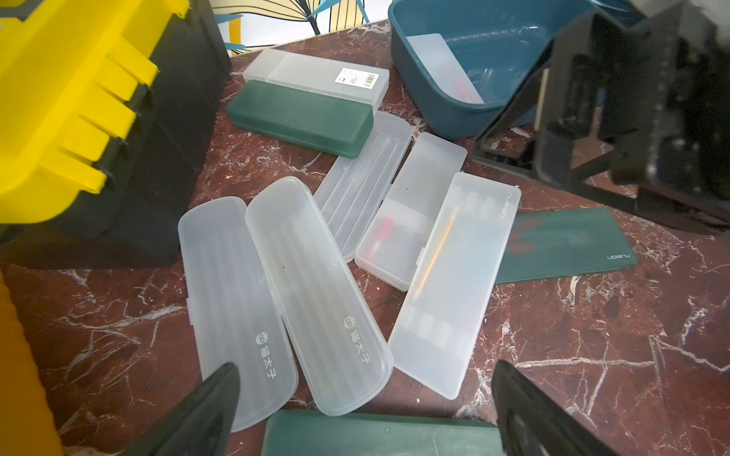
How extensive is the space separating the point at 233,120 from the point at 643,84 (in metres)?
0.398

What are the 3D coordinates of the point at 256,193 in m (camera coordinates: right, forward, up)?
(-0.138, 0.326, 0.039)

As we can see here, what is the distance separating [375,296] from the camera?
0.927 feet

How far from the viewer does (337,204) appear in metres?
0.310

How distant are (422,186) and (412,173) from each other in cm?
2.0

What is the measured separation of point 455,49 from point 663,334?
48.4 centimetres

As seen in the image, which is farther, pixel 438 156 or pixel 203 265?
pixel 438 156

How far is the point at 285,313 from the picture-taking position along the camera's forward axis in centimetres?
24.3

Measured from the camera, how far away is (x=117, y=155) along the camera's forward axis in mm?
184

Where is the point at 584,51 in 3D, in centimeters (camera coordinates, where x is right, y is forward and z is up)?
(9.2, 10.6, 6.8)

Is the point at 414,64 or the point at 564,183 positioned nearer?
the point at 564,183

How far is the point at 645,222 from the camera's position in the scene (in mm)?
334

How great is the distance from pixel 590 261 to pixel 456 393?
0.207m

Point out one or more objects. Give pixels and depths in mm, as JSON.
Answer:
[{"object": "barcode sticker", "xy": [358, 78], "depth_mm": 363}, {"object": "long frosted case", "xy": [455, 284], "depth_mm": 248}, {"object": "shorter case", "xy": [398, 221], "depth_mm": 295}, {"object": "boxy case", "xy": [316, 75], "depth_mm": 373}, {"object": "flat green case", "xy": [565, 244], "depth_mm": 289}]

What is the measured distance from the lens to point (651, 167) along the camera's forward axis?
0.096 meters

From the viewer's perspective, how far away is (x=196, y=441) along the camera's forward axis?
7.3 centimetres

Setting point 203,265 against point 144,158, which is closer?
point 144,158

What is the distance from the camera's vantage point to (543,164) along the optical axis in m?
0.117
